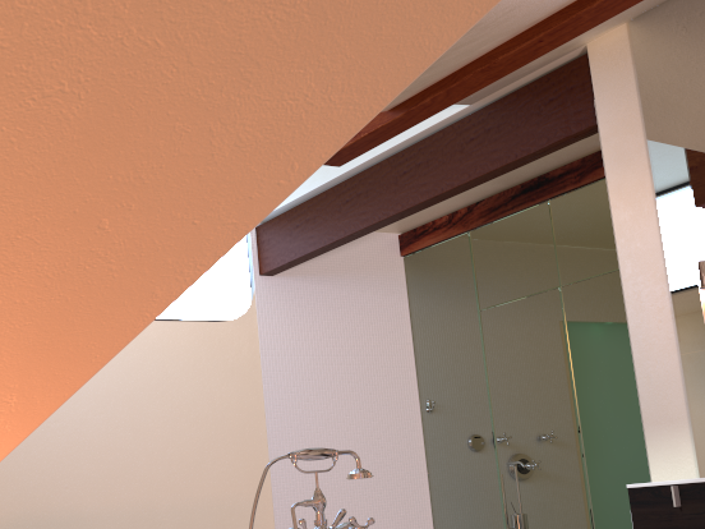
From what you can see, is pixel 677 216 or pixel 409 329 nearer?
pixel 677 216

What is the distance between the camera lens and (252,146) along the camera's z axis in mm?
1517

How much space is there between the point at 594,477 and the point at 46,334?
4398 mm

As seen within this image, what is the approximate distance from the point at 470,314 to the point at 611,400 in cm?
120

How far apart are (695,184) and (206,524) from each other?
10.9 ft

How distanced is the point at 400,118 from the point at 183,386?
9.68 ft

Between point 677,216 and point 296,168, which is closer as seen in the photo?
point 296,168

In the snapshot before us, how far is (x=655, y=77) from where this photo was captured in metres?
4.04

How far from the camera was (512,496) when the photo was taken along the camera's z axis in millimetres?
6127

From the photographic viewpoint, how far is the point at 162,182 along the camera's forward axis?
1.51 m

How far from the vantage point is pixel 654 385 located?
3953mm

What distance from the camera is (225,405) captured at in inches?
244

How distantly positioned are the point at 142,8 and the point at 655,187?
2994 mm

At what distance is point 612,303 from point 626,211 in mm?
1525

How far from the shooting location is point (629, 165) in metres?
4.13

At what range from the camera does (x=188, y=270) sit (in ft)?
5.45

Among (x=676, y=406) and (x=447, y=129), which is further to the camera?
(x=447, y=129)

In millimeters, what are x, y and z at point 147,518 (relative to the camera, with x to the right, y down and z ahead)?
(-1055, 1306, 5805)

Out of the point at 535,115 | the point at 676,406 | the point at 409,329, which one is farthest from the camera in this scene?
the point at 409,329

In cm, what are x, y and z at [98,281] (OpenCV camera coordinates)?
(-36, 3, 161)

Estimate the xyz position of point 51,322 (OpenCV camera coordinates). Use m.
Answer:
(-0.43, 0.08, 1.64)

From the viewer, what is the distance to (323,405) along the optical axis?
6.52 meters

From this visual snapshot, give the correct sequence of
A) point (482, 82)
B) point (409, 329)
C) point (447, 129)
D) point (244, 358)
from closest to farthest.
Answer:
point (482, 82) < point (447, 129) < point (244, 358) < point (409, 329)
